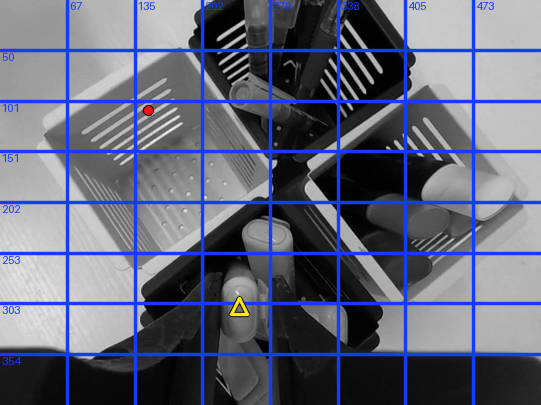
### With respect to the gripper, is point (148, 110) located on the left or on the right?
left

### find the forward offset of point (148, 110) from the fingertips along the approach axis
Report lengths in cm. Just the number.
10.4

